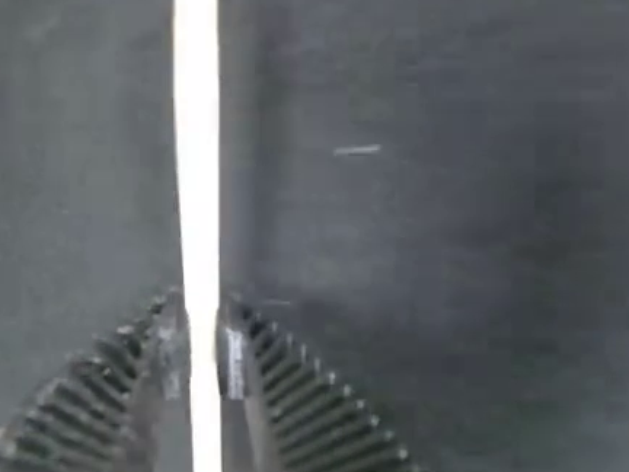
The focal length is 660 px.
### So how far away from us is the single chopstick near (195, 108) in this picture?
Approx. 4.7 in.

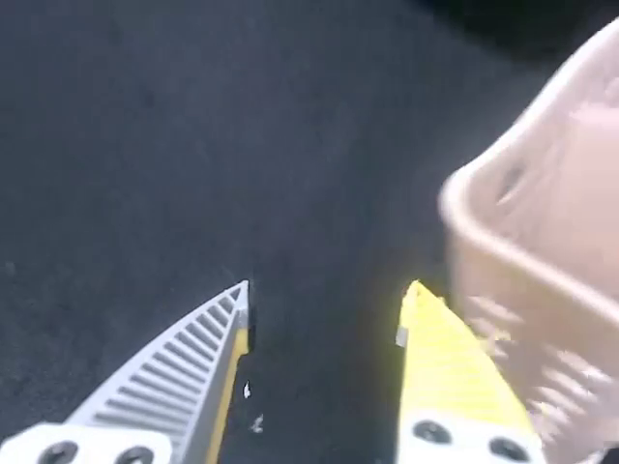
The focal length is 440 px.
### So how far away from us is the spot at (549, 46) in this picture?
Approx. 11.1 in.

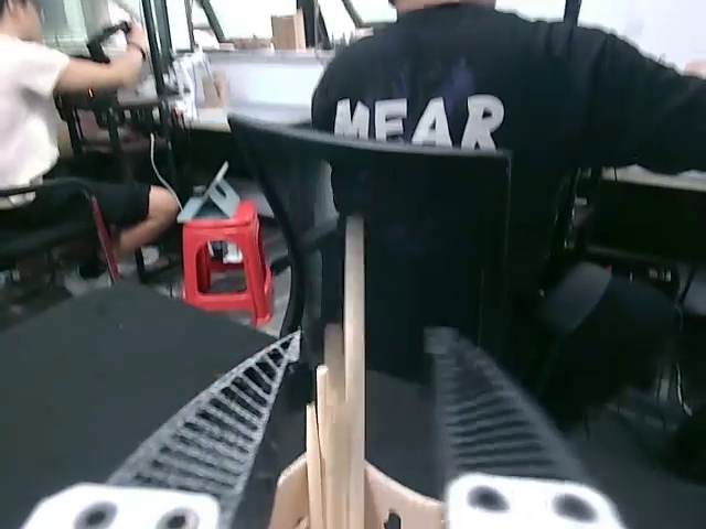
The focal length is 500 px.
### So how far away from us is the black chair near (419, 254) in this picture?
Approx. 26.7 in.

